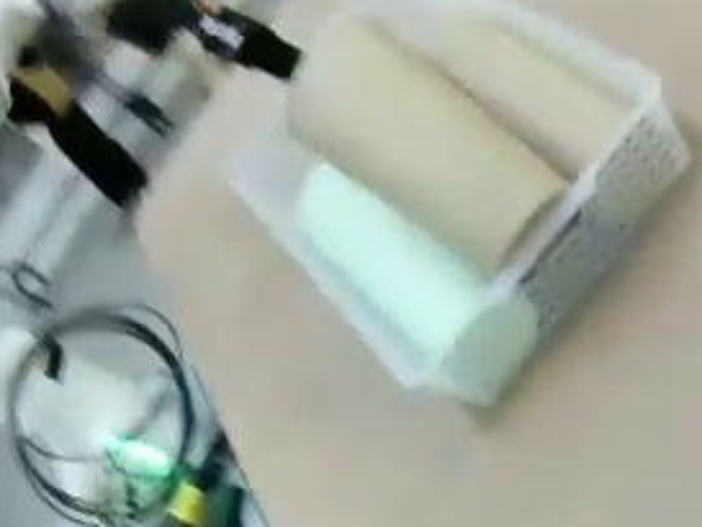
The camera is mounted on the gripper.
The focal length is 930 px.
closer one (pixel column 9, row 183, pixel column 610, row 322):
pixel column 610, row 322
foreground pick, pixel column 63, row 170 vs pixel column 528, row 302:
pixel column 528, row 302
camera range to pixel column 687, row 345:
0.5 m
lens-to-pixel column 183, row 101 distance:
4.3 m
